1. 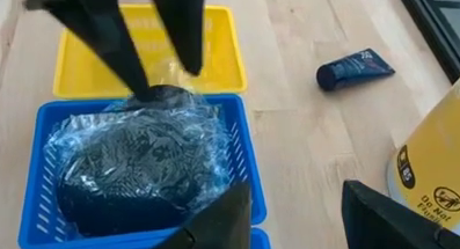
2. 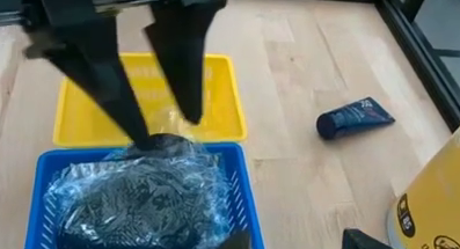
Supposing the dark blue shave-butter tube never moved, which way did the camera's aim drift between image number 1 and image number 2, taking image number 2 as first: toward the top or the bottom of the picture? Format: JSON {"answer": "the bottom"}
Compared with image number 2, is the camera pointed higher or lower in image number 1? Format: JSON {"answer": "lower"}
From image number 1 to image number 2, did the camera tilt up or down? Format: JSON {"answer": "up"}
